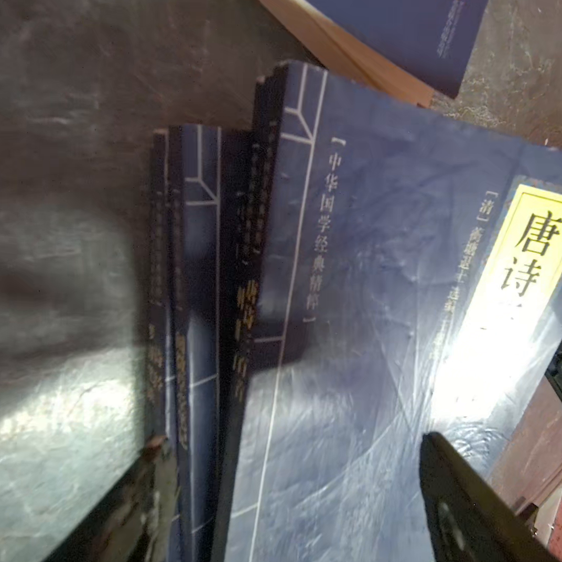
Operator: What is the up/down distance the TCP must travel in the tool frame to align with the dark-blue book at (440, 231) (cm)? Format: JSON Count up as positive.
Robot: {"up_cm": 4.4}
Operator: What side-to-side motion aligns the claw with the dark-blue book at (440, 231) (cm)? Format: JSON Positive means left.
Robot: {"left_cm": -4.4}
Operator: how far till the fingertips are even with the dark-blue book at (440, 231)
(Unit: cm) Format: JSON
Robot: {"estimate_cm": 3.8}
